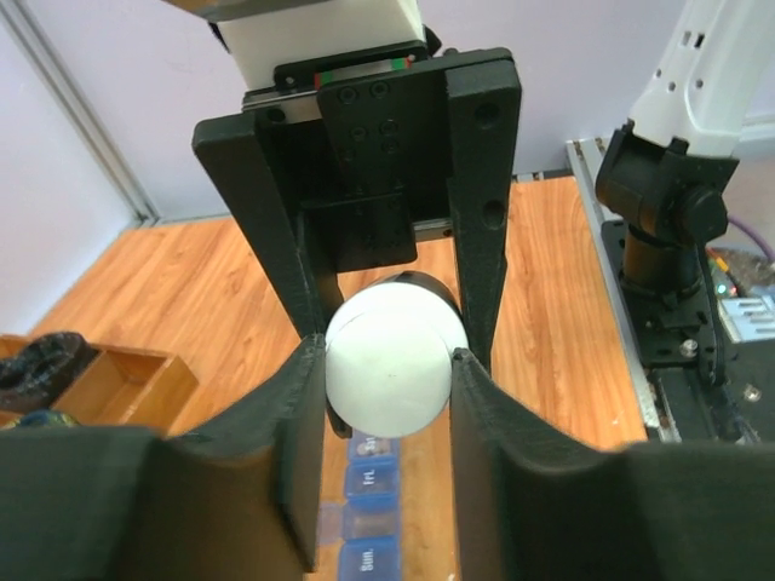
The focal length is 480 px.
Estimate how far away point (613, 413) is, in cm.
35.8
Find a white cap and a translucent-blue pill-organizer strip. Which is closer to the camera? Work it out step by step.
White cap: at (390, 385), depth ≈ 13.7 cm
Translucent-blue pill-organizer strip: at (367, 515), depth ≈ 32.4 cm
Comparison: 13.7 < 32.4
Answer: white cap
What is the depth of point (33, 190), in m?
0.668
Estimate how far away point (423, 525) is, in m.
0.327
